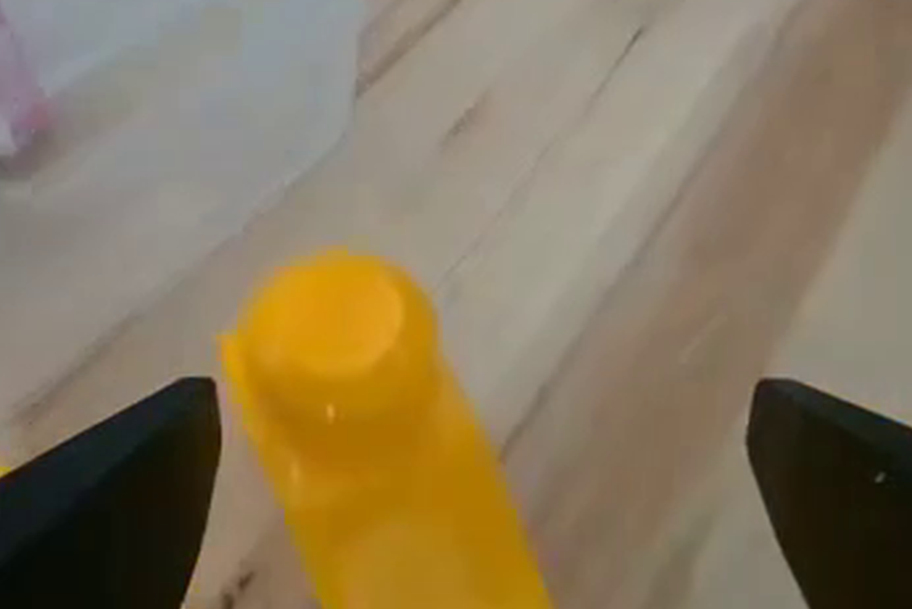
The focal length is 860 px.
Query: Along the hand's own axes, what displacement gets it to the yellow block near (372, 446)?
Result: Left: 0.016 m, down: 0.006 m and forward: 0.004 m.
